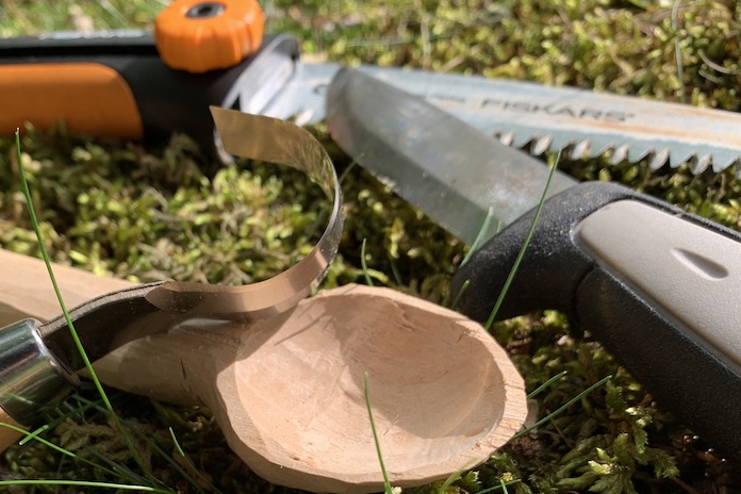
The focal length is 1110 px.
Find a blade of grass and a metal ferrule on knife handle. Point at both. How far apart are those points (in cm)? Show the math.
Blade of grass: at (524, 244), depth ≈ 22.8 cm
Metal ferrule on knife handle: at (20, 371), depth ≈ 21.6 cm
Difference across the image ≈ 10.4 cm
Depth difference = 22.8 - 21.6 = 1.2 cm
Distance = √(difference across the image² + depth difference²) = √(10.4² + 1.2²) = 10.5 cm
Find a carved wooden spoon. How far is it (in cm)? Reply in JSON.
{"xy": [242, 363], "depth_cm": 22.3}
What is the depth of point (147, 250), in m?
0.276
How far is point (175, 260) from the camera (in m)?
0.275
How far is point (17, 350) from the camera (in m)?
0.217
